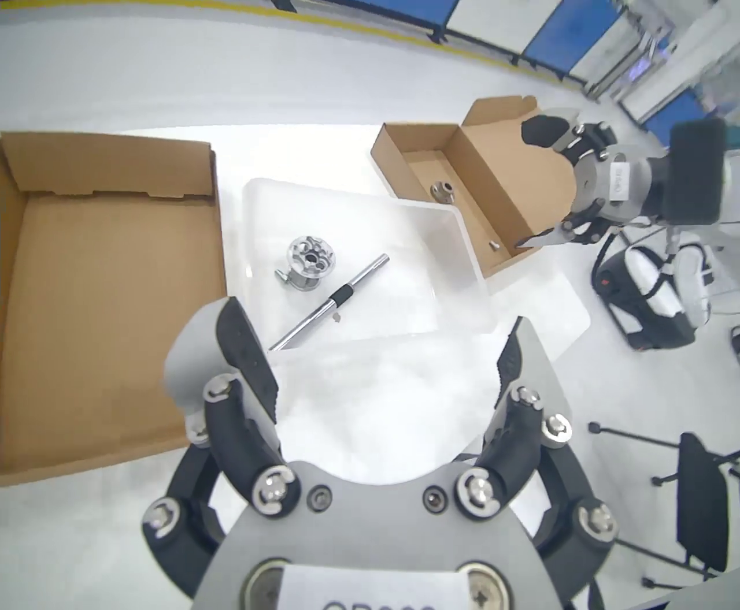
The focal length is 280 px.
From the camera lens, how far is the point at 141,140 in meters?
0.290

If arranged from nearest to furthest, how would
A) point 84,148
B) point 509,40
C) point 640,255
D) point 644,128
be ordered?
point 84,148
point 640,255
point 509,40
point 644,128

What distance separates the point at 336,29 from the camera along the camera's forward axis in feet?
5.498

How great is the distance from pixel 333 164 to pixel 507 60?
359.4 centimetres

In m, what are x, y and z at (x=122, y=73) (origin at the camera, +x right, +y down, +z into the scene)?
(-0.967, -0.942, 0.997)

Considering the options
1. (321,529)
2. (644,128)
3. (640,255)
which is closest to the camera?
(321,529)

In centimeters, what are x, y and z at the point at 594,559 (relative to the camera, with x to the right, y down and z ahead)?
(5.2, 5.7, 5.6)

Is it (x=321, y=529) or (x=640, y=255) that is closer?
(x=321, y=529)

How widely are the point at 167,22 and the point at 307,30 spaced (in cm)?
76.5

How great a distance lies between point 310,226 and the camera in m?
0.393

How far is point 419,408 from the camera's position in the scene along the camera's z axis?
15.09 inches

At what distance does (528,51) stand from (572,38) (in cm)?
59.6

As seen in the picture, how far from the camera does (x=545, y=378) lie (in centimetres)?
9.0

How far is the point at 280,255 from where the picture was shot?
1.284 feet

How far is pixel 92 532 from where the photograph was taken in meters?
0.223

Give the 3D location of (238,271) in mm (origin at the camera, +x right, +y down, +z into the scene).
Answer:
(-161, -46, 354)

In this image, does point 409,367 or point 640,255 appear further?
point 640,255

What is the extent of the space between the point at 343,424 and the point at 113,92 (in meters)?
1.475

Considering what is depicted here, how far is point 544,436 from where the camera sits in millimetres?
77

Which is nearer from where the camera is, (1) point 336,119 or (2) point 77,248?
(2) point 77,248

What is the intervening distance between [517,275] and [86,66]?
171.7cm

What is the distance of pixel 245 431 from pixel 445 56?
2.981m

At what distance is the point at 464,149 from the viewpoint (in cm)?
56.7
